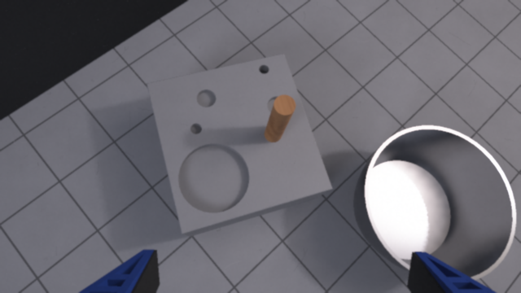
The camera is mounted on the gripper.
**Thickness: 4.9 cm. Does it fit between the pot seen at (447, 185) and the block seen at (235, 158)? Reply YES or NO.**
NO

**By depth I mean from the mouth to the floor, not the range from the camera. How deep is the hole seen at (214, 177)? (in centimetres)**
0.6

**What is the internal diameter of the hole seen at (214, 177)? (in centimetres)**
5.1

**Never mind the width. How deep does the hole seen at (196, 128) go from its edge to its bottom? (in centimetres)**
0.5

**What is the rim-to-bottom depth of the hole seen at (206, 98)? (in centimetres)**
0.4

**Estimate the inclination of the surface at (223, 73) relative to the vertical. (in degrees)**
90

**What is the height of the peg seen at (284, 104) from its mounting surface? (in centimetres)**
5.5

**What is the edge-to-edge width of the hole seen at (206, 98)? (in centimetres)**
1.5

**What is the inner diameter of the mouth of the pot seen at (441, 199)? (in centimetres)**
11.1

